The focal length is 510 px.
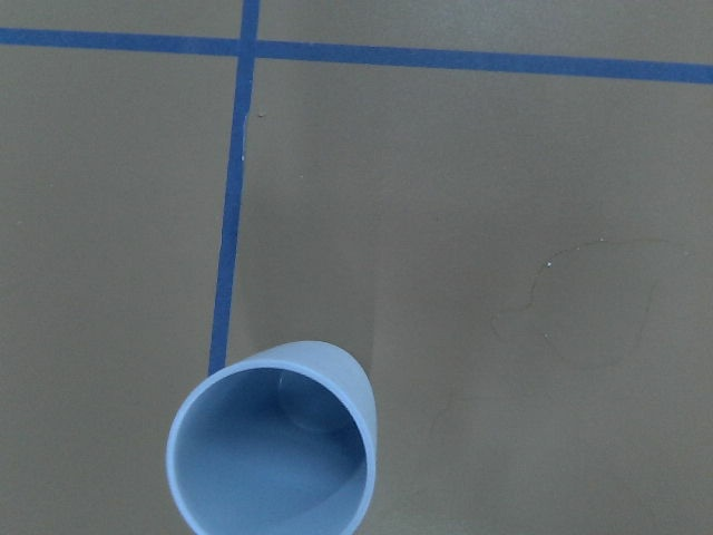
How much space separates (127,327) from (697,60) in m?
0.351

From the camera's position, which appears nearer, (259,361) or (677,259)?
(259,361)

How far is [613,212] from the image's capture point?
0.905 feet

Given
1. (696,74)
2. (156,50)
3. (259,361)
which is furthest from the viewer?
(156,50)

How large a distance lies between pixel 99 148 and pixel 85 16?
3.13 inches

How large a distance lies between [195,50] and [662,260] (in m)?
0.285

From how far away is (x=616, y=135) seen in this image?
275 mm

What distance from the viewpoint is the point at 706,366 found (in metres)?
0.273

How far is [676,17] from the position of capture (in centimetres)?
26.9

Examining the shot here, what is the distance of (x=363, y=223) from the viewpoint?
11.44 inches

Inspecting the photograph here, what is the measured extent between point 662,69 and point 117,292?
330 millimetres

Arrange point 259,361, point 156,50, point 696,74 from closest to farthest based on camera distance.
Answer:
point 259,361, point 696,74, point 156,50

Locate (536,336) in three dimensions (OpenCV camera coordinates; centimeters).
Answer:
(9.9, 3.9, 28.2)

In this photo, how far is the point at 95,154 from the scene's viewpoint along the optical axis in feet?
1.007

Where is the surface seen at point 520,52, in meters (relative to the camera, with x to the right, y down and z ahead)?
(0.089, -0.115, 0.279)

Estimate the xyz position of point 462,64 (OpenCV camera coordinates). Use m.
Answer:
(0.058, -0.110, 0.282)

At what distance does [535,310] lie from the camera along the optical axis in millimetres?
282

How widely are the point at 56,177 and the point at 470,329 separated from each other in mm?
262

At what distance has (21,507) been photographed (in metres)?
0.319

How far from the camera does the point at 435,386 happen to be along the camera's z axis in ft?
0.949

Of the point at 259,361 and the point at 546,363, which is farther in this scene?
the point at 546,363

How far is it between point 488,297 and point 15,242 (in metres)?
0.286

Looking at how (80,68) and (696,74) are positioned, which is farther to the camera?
(80,68)
